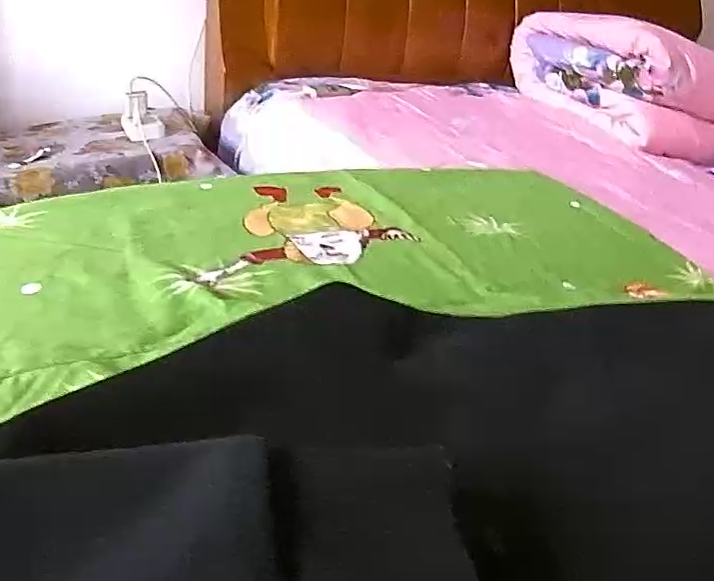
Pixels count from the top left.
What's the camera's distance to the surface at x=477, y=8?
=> 1.56 m.
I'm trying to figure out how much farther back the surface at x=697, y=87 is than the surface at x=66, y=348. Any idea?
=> 0.97 m.
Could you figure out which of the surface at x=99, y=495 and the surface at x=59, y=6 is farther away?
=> The surface at x=59, y=6.
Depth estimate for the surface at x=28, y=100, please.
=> 1.34 m.
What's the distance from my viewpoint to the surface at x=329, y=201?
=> 0.49 m.
